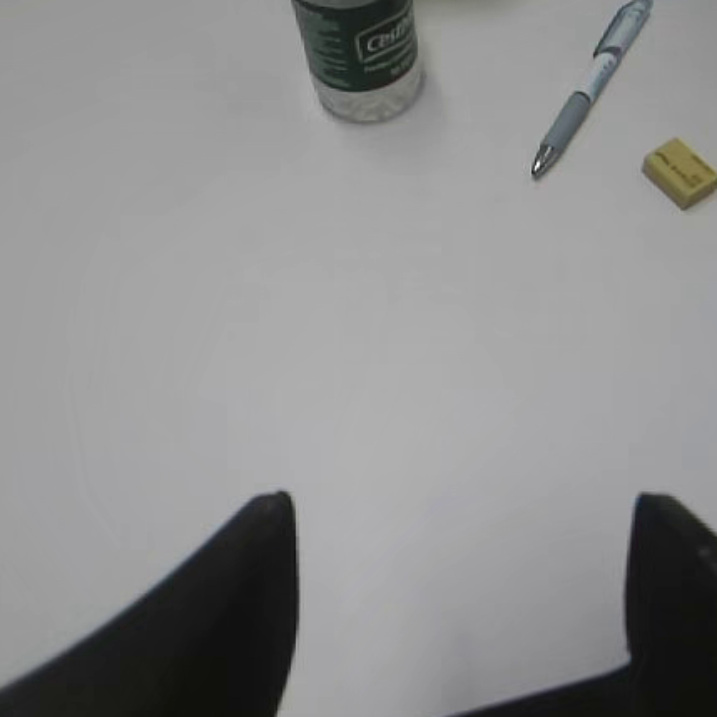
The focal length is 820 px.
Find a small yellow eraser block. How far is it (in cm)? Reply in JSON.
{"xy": [672, 166], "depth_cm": 40.3}
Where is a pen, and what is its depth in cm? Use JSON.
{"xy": [629, 20], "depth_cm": 45.4}
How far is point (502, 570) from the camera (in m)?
0.323
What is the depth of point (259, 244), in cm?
40.5
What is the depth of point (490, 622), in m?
0.314
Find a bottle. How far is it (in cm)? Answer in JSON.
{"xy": [350, 4], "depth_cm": 37.1}
